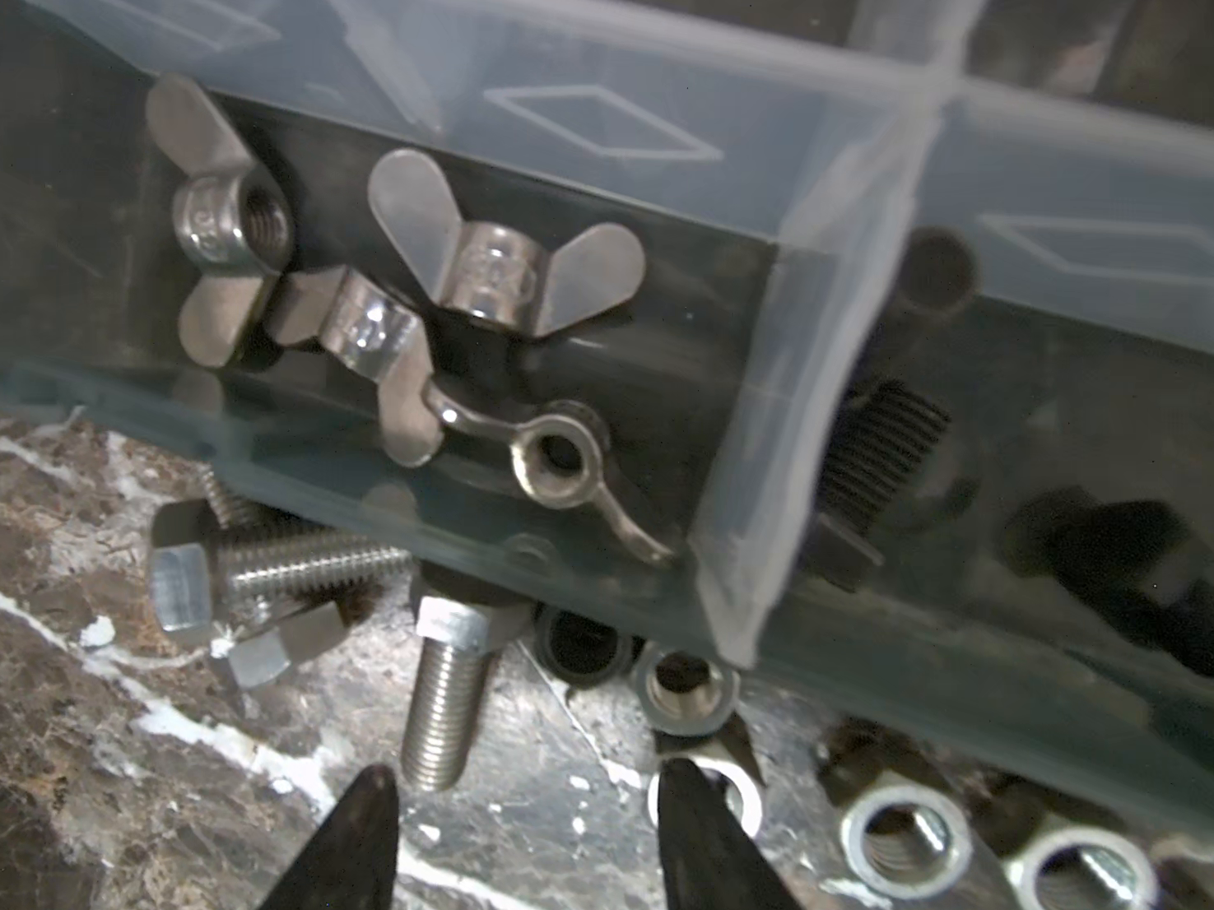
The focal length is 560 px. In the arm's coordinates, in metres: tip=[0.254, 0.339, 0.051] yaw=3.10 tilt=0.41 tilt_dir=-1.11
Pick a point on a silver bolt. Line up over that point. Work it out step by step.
Silver bolt: at (472, 615)
Spot straight below the gripper: (557, 684)
Error right in the image ≈ -0.013 m
Error up in the image ≈ 0.023 m
Image right, in the arm's axes = (cos(yaw), sin(yaw)) = (cos(3.10), sin(3.10)) = (-0.999, 0.042)
Image up, in the arm's axes = (-sin(yaw), cos(yaw)) = (-0.042, -0.999)
Move = error right × image right + error up × image up = -0.013 × (-0.999, 0.042) + 0.023 × (-0.042, -0.999) = (0.012, -0.024) m
New position = tip + move = (0.254, 0.339) + (0.012, -0.024) = (0.266, 0.315) m
Length of the move = √(0.012² + (-0.024)²) = 0.027 m
Lined up already (within 0.02 m)? 0.027 ≥ 0.02, so no
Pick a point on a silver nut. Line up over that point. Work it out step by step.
Silver nut: at (905, 835)
Spot straight below the gripper: (557, 684)
Error right in the image ≈ 0.076 m
Error up in the image ≈ -0.023 m
Image right, in the arm's axes = (cos(yaw), sin(yaw)) = (cos(3.10), sin(3.10)) = (-0.999, 0.042)
Image up, in the arm's axes = (-sin(yaw), cos(yaw)) = (-0.042, -0.999)
Move = error right × image right + error up × image up = 0.076 × (-0.999, 0.042) + (-0.023) × (-0.042, -0.999) = (-0.075, 0.026) m
New position = tip + move = (0.254, 0.339) + (-0.075, 0.026) = (0.179, 0.365) m
Length of the move = √((-0.075)² + 0.026²) = 0.079 m
Lined up already (within 0.02 m)? 0.079 ≥ 0.02, so no
